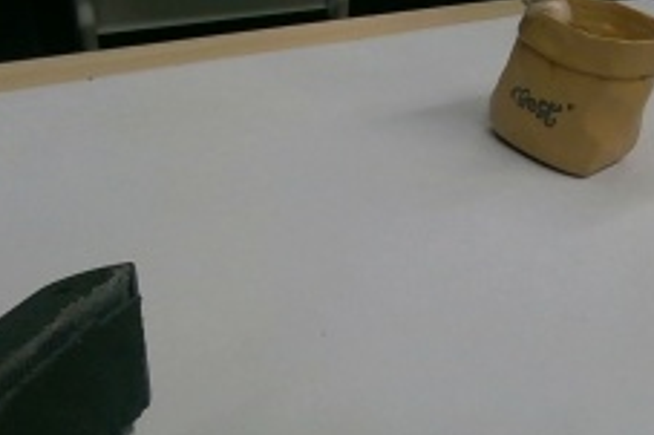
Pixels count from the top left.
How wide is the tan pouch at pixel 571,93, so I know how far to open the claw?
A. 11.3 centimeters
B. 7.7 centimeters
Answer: B. 7.7 centimeters
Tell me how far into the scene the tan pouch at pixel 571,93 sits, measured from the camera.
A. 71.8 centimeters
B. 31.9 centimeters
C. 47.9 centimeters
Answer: B. 31.9 centimeters
